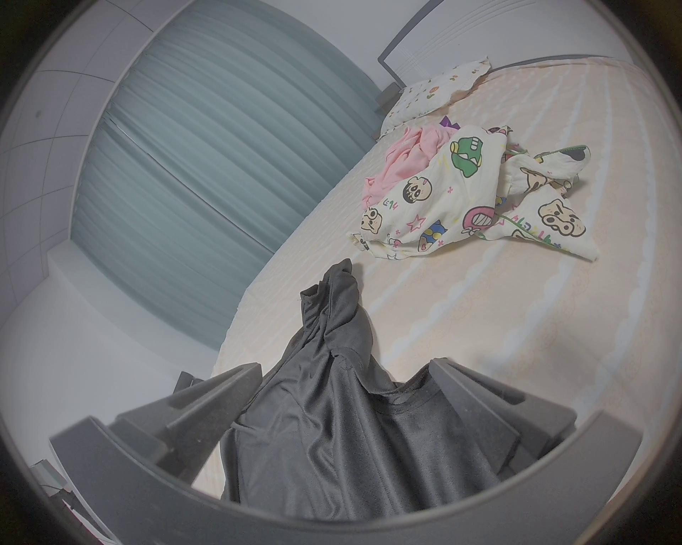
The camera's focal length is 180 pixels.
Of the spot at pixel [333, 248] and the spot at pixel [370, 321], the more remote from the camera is the spot at pixel [333, 248].
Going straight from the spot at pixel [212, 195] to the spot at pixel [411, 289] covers 170.9 centimetres.
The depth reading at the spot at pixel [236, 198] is 134.7 centimetres.
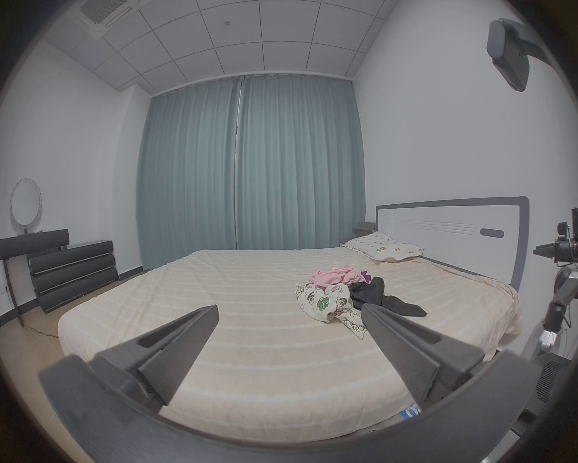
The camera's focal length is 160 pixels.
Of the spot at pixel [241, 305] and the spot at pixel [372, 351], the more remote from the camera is the spot at pixel [241, 305].
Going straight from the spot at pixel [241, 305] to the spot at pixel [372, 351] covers 47.9 centimetres.
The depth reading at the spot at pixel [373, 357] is 29.0 centimetres.
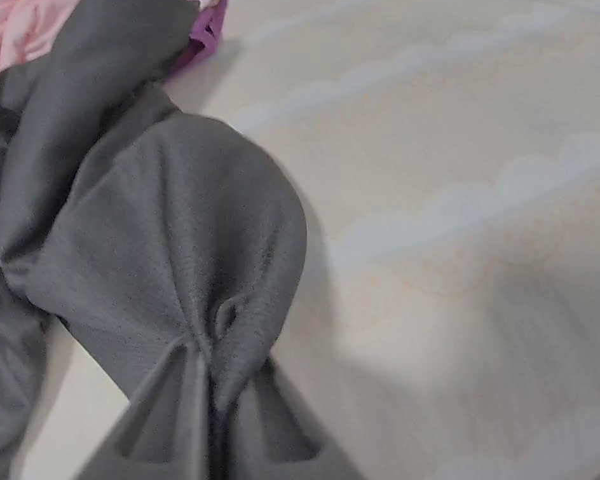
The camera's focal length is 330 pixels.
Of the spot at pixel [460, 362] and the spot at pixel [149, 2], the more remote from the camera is the spot at pixel [149, 2].
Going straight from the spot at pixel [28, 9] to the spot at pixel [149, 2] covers 14.2 centimetres.
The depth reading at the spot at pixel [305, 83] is 15.1 centimetres.
